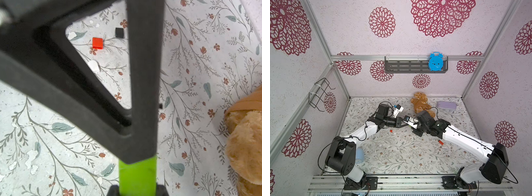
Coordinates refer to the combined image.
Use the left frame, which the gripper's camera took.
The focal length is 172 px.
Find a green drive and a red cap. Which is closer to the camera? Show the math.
Green drive: at (137, 173), depth: about 8.3 cm
Red cap: at (98, 43), depth: about 29.3 cm
Compare the depths: 8.3 < 29.3
Closer to the camera: green drive
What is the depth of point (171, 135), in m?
0.311
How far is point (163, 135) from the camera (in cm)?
30.6
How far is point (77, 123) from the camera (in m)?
0.065
